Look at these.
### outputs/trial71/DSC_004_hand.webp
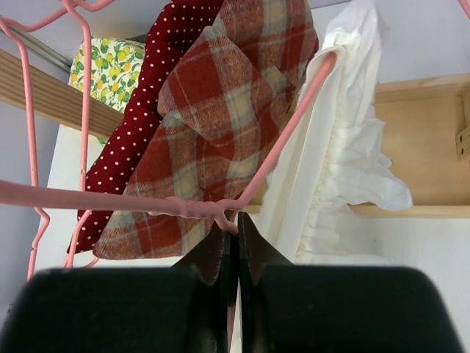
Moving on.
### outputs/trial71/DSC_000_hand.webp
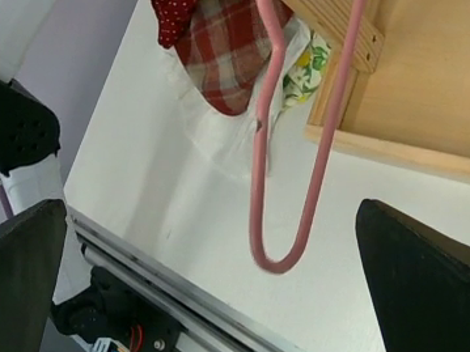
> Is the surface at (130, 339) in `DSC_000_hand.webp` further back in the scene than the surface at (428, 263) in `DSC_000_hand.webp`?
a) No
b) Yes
b
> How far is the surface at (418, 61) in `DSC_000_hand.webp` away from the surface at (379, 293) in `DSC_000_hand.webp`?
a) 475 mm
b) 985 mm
a
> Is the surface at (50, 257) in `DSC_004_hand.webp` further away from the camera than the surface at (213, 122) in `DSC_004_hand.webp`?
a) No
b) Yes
b
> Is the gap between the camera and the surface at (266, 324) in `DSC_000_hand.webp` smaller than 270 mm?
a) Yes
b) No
b
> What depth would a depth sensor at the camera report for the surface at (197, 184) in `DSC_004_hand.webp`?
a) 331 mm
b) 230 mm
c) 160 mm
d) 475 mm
a
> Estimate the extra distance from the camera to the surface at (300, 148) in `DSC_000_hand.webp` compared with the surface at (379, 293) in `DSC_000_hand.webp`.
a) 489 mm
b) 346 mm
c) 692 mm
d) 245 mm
a
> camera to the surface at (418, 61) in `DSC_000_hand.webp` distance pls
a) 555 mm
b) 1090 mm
a
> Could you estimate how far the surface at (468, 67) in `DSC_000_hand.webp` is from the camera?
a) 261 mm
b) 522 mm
b
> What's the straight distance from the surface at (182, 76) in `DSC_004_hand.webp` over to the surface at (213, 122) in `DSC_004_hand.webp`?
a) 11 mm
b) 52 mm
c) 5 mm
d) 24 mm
b
